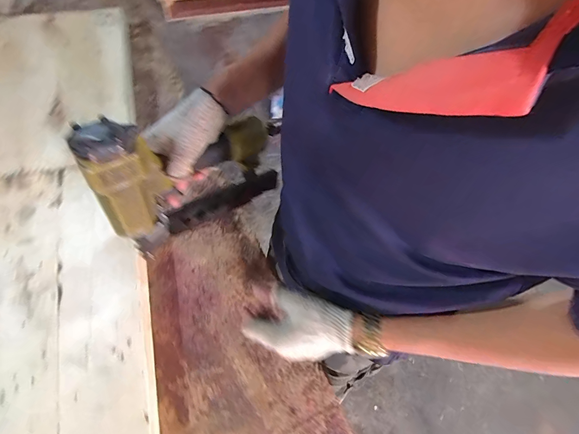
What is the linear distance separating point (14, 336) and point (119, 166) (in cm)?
39.9

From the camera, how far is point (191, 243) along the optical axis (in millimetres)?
630

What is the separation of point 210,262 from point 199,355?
176 mm

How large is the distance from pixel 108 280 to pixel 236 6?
1.468m

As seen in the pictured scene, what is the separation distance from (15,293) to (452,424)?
148.1 centimetres

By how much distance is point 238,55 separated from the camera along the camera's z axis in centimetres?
162.4

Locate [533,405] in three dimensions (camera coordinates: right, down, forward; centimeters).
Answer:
(92.0, 72.3, 127.3)

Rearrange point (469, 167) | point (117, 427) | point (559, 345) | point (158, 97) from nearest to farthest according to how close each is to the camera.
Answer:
point (469, 167)
point (559, 345)
point (117, 427)
point (158, 97)

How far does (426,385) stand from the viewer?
4.187ft

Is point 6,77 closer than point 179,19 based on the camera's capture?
Yes

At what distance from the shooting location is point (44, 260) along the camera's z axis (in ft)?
1.732

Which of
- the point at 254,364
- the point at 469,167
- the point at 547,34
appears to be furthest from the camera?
the point at 254,364

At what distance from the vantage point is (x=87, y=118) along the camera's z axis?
61.9 cm

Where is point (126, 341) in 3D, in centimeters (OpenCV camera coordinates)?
(-28.2, 21.4, 50.4)

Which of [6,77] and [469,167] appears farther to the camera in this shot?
[6,77]

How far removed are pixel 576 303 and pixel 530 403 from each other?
1.347 meters

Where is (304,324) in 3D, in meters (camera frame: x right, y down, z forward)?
(0.016, 0.134, 0.387)

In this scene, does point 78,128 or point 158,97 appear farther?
point 158,97

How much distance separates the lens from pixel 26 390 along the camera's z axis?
1.481 ft

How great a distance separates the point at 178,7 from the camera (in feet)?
4.940

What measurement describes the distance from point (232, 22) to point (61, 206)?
140.8cm

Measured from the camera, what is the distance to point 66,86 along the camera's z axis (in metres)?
0.631

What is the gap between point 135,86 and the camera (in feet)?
2.306
